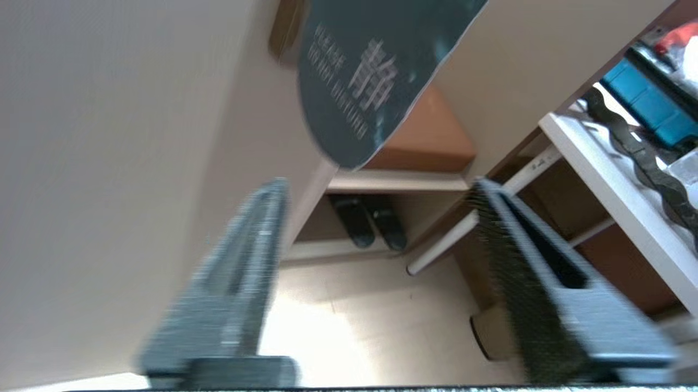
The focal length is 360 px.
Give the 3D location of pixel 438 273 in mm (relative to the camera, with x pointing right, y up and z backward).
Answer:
(348, -272, -1371)

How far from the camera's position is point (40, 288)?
0.408 metres

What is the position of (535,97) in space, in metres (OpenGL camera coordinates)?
(0.453, 0.257, -0.848)

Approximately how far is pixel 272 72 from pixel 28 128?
174 millimetres

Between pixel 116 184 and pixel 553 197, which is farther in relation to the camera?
pixel 553 197

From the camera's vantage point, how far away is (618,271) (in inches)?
68.06

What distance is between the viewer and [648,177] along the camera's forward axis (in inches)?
29.06

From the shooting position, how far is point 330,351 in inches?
39.95

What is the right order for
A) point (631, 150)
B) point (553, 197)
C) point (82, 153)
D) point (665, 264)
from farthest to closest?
1. point (553, 197)
2. point (631, 150)
3. point (665, 264)
4. point (82, 153)

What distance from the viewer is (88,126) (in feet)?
0.834

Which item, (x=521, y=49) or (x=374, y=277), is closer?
(x=521, y=49)

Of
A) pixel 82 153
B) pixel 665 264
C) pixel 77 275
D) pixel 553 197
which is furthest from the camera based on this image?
pixel 553 197

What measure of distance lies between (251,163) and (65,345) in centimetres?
50.1

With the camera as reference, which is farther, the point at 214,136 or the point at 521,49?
the point at 521,49

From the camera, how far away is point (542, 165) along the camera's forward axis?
0.869 meters

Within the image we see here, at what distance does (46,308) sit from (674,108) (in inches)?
56.69

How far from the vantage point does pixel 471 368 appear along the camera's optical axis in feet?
3.957

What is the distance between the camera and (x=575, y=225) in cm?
188.1

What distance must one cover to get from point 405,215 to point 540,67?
628 mm

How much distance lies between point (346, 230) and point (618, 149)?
0.773 metres

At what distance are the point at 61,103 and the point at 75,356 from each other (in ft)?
1.872

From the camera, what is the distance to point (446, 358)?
118.0 cm

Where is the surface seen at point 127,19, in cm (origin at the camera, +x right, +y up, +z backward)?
(-13.0, 10.9, -20.5)
